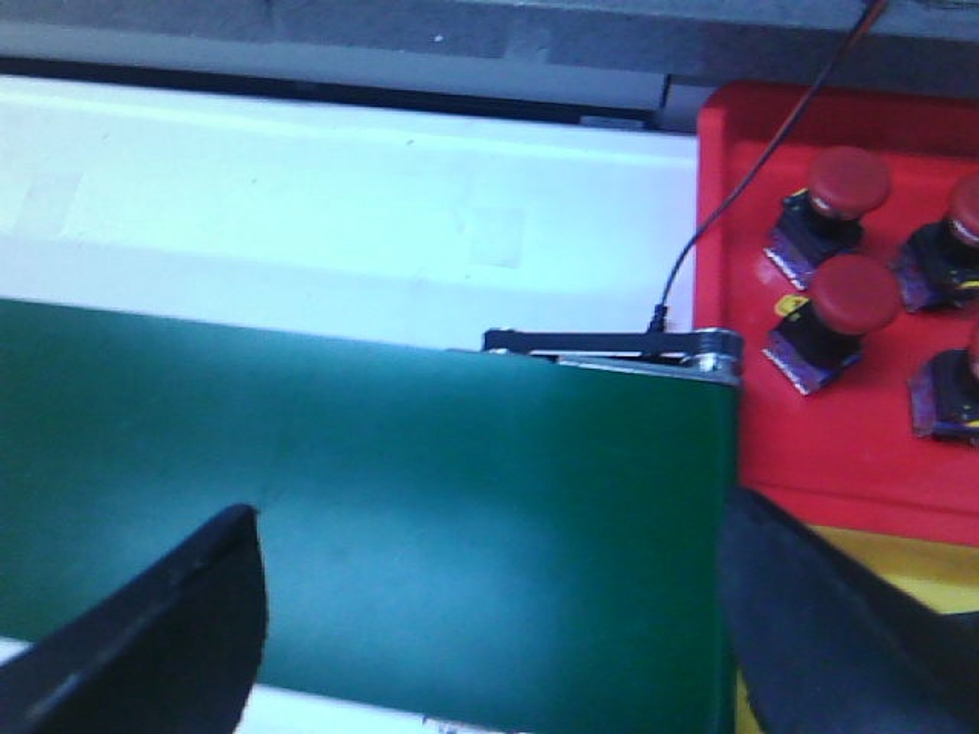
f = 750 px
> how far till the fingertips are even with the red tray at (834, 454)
Only counting the approach direction, the red tray at (834, 454) is forward of the fingertip plane by 23.3 centimeters.
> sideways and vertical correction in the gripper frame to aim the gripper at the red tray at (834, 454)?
The in-plane displacement from the gripper axis to the red tray at (834, 454) amounts to 16.7 centimeters right and 10.8 centimeters down.
